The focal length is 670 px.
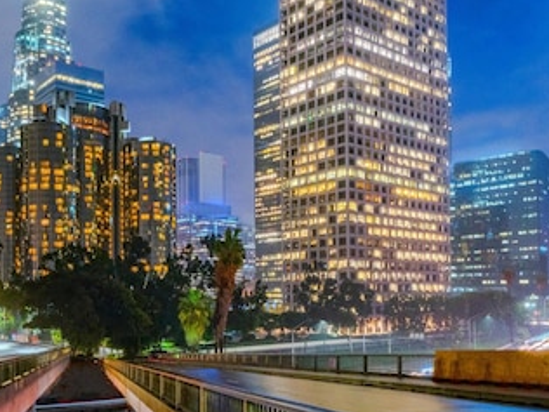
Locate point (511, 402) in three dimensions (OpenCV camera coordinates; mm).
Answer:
(5802, 4892, 17578)

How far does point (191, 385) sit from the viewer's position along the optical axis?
13.6 metres

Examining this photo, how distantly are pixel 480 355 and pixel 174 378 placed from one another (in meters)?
11.3

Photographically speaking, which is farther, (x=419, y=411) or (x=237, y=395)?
(x=419, y=411)

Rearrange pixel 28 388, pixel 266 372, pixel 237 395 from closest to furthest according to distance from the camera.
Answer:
pixel 237 395 < pixel 28 388 < pixel 266 372

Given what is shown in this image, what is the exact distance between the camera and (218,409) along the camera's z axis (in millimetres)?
11868

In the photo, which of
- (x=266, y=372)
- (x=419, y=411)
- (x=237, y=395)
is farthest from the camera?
(x=266, y=372)

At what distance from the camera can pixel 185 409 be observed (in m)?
14.6

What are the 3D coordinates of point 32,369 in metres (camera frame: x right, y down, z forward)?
(-11.49, 7.78, 30.48)

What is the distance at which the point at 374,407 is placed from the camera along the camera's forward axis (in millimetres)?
15898

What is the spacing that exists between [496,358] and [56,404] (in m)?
54.1

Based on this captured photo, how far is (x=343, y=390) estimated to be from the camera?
21.4 m

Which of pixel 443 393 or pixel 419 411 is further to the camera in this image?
pixel 443 393

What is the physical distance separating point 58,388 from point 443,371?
55142 mm

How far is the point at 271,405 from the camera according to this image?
832 cm

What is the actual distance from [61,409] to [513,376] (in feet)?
177

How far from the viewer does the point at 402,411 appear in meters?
15.3

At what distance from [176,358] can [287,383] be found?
133 ft

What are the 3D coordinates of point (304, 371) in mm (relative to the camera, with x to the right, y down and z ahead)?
(1368, 7958, 32644)

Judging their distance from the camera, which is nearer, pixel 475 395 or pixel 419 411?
pixel 419 411

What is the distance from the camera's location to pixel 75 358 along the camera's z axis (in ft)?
241

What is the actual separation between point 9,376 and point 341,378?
12.4m

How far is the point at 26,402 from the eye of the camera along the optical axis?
26925 mm
